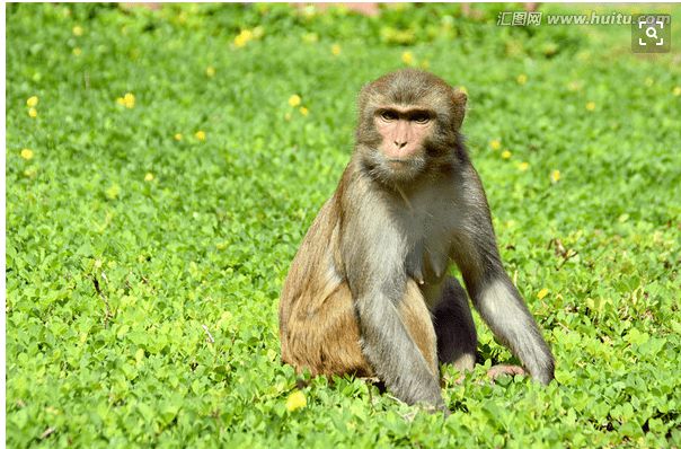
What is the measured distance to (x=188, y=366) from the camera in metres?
5.82

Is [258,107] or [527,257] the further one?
[258,107]

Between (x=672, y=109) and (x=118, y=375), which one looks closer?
(x=118, y=375)

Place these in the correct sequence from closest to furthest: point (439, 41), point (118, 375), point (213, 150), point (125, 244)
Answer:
point (118, 375), point (125, 244), point (213, 150), point (439, 41)

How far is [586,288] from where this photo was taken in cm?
727

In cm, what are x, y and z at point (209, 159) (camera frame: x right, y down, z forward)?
(-116, -57, 925)

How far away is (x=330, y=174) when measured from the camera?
935 centimetres

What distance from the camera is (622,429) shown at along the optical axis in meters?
5.20

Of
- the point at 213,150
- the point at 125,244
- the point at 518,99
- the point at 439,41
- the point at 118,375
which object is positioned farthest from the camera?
the point at 439,41

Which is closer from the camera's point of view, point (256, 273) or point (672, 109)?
point (256, 273)

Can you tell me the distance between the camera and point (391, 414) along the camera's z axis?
16.8 ft

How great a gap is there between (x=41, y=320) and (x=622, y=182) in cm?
558

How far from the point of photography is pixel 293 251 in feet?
25.6

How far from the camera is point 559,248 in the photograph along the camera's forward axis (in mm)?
8125

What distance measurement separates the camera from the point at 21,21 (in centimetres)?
1205

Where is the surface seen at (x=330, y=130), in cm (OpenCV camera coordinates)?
(-10, -94, 1051)

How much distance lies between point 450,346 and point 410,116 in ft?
4.73

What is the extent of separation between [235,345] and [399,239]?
4.04 ft

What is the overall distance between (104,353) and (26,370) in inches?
20.0

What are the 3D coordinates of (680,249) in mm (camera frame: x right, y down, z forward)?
(2618, 195, 8078)

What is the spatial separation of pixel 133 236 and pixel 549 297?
295 centimetres

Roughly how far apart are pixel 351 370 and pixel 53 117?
16.0 ft

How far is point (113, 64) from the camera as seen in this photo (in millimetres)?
11305
